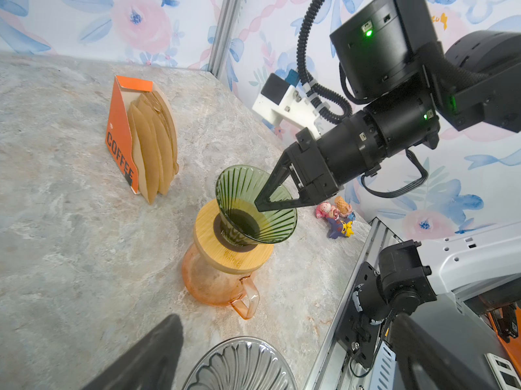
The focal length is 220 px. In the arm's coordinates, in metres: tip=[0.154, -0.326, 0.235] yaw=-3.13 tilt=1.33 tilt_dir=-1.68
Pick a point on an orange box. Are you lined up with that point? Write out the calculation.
Orange box: pixel (118, 135)
Spot straight below the gripper: below the image
Gap right in the image ≈ -0.205 m
Gap up in the image ≈ 0.277 m
Image right, in the arm's axes = (cos(yaw), sin(yaw)) = (cos(-3.13), sin(-3.13)) = (-1.000, -0.012)
Image up, in the arm's axes = (-sin(yaw), cos(yaw)) = (0.012, -1.000)
Move = gap right × image right + gap up × image up = -0.205 × (-1.000, -0.012) + 0.277 × (0.012, -1.000) = (0.208, -0.275) m
New position = tip + move = (0.154, -0.326) + (0.208, -0.275) = (0.362, -0.601) m
Distance to move = √(0.208² + (-0.275)²) = 0.345 m
Lined up (within 0.02 m)? 0.345 ≥ 0.02, so no
